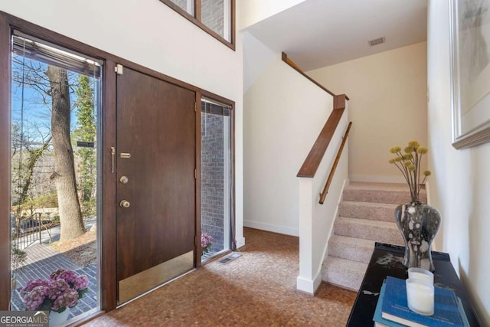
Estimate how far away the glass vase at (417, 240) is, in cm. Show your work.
Edges: (417, 201), (417, 267)
True size ~ 32.5 cm
Apparent size = 267 - 201 = 66 px
Focal length ~ 230 px
Distance from the camera = focal length * true size / apparent size = 230 * 32.5 / 66 = 113.3 cm
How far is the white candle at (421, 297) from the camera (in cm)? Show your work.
Edges: (421, 280), (421, 314)
True size ~ 10.7 cm
Apparent size = 314 - 280 = 34 px
Distance from the camera = focal length * true size / apparent size = 230 * 10.7 / 34 = 72.4 cm
